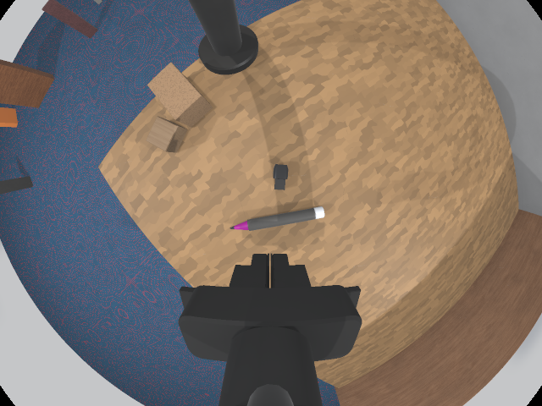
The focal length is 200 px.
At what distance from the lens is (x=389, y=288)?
338 mm

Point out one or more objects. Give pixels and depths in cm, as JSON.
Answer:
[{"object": "block", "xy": [166, 134], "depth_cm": 23.4}, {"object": "marker", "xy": [281, 219], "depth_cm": 28.4}, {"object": "plug", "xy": [280, 176], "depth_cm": 27.2}, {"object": "box", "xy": [179, 96], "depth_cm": 20.5}]

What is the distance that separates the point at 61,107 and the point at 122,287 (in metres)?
1.77

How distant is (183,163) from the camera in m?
0.28

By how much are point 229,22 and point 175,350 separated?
2333 mm

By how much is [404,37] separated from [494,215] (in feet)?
1.74

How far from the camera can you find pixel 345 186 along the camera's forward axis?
295mm

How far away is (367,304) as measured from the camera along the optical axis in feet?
1.13

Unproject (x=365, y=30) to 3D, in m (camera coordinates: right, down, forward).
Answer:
(0.168, -0.308, 0.241)

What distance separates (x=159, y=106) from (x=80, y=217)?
178.3 cm

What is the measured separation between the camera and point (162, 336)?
4.783 feet

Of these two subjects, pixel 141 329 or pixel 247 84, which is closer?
pixel 247 84

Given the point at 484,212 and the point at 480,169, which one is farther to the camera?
the point at 484,212

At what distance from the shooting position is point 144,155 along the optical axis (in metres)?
0.27

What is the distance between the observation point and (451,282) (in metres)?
0.35

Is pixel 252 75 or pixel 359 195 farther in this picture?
pixel 359 195

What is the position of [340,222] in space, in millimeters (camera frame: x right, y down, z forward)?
(110, 30, 306)

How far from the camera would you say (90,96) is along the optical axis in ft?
3.34
